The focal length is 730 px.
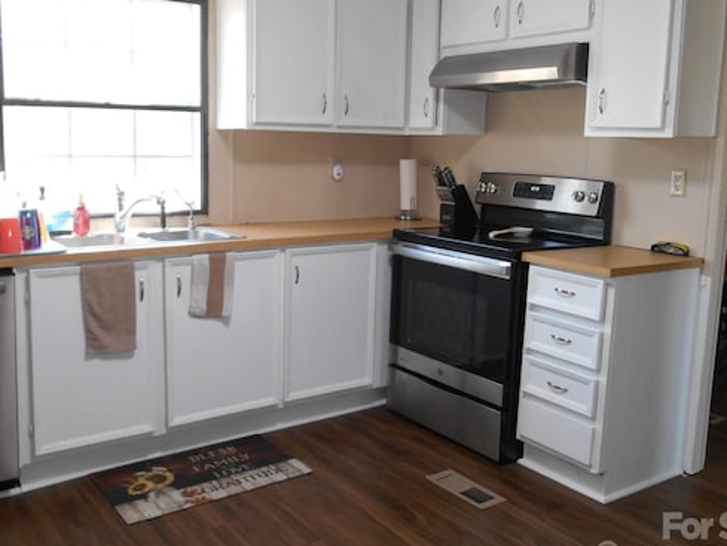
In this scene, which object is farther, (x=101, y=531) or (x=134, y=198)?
(x=134, y=198)

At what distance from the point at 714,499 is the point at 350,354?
5.56ft

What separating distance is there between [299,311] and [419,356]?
2.09 ft

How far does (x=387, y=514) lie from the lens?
9.20 feet

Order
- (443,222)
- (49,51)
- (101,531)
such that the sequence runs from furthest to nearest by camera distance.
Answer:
(443,222)
(49,51)
(101,531)

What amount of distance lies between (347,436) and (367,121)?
5.33ft

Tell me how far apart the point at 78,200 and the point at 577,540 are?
99.3 inches

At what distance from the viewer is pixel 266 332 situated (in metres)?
3.40

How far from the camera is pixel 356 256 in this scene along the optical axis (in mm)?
3639

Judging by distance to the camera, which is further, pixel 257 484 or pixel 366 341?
pixel 366 341

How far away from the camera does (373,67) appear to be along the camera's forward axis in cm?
385

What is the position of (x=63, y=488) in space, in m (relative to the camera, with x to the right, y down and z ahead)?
(-1.18, 0.85, 2.89)

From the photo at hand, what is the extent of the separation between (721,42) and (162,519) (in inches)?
112

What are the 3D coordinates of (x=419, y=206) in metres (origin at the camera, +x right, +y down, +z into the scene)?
(0.34, -0.40, 4.43)

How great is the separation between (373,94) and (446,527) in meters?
2.21

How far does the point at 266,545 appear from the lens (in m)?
2.56

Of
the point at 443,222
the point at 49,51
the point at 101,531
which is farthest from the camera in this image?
the point at 443,222

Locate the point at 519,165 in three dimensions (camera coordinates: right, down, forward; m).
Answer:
(0.80, -0.55, 3.79)

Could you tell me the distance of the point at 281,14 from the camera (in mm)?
3499

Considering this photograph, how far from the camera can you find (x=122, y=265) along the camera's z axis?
9.53ft

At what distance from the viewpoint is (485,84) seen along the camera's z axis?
3.42m

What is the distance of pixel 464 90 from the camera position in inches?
152

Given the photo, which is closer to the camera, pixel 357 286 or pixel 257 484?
pixel 257 484
